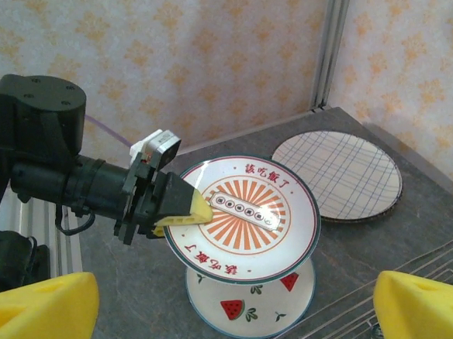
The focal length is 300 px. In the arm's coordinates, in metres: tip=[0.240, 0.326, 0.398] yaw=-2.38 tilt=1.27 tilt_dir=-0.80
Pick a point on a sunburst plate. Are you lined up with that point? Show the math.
Sunburst plate: pixel (251, 221)
Spot straight below the gripper: below the image
Gap right in the image ≈ 0.016 m
Gap up in the image ≈ 0.173 m
Image right, in the arm's axes = (cos(yaw), sin(yaw)) = (cos(-2.38), sin(-2.38)) = (-0.724, -0.690)
Image up, in the arm's axes = (-sin(yaw), cos(yaw)) = (0.690, -0.724)
Move = gap right × image right + gap up × image up = 0.016 × (-0.724, -0.690) + 0.173 × (0.690, -0.724) = (0.108, -0.136) m
Goal = tip + move = (0.240, 0.326) + (0.108, -0.136) = (0.348, 0.190) m
Length of the move = √(0.108² + (-0.136)²) = 0.174 m
Lined up (within 0.02 m)? 0.174 ≥ 0.02, so no
